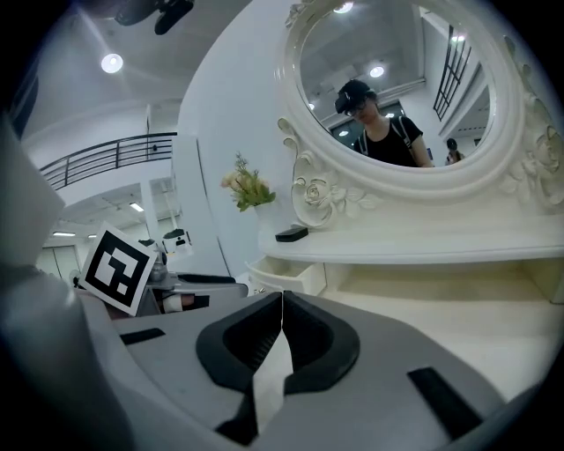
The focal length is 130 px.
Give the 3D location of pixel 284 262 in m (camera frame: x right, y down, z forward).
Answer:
(0.003, 0.077, 0.292)

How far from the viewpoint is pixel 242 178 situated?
1.097 feet

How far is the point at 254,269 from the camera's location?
0.24m

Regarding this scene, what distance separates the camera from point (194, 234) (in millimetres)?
1030

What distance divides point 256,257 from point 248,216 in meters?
0.23

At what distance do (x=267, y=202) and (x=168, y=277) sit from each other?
12.58 inches

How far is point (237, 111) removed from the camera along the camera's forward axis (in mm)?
497

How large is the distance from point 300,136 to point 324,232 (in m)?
0.23

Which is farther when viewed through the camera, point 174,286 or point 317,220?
point 317,220

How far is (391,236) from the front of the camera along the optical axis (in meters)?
0.19

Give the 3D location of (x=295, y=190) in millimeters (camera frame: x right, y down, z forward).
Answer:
(33, -95, 337)

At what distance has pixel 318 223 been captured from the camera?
319 millimetres

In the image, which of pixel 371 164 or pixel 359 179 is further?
pixel 359 179

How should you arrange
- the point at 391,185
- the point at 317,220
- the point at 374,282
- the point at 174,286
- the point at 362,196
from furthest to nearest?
the point at 317,220 > the point at 362,196 > the point at 374,282 > the point at 391,185 > the point at 174,286

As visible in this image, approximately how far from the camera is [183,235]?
1.93 m

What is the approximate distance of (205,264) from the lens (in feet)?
3.53

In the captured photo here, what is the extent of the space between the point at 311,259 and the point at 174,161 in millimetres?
1393
